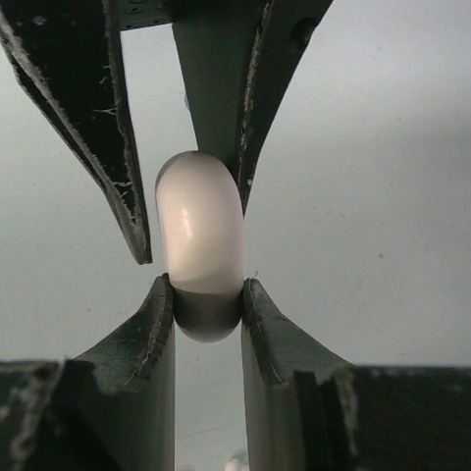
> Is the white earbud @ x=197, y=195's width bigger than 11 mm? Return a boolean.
True
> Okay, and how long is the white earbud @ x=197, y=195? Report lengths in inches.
Around 2.4 in, longest side.
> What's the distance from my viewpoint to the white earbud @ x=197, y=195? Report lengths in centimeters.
The depth is 12.0 cm.
